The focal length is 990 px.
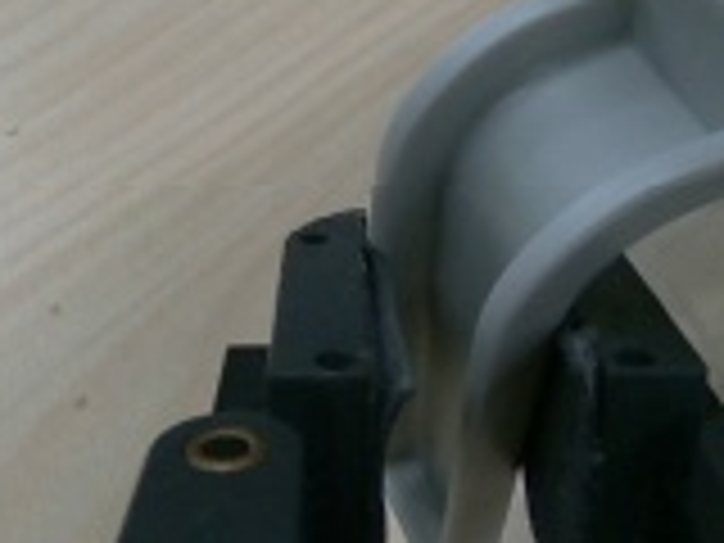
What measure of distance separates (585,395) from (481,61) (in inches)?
1.34

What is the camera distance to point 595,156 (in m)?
0.09

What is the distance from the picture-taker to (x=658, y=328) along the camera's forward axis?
8.3 cm

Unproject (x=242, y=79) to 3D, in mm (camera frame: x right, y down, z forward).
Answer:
(-25, -41, 207)

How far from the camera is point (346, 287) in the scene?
0.304 feet

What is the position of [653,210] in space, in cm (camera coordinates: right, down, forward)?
(2.4, -0.5, 7.9)

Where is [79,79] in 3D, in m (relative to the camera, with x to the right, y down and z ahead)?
(-0.062, -0.042, 0.212)

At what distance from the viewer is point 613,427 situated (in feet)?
0.25

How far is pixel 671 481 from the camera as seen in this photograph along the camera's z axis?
78 millimetres

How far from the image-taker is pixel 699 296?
166 mm

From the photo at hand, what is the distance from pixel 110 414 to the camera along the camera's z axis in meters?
0.17

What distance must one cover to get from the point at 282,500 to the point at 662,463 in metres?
0.03

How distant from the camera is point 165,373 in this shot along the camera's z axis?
0.552 ft

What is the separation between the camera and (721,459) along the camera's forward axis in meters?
0.07
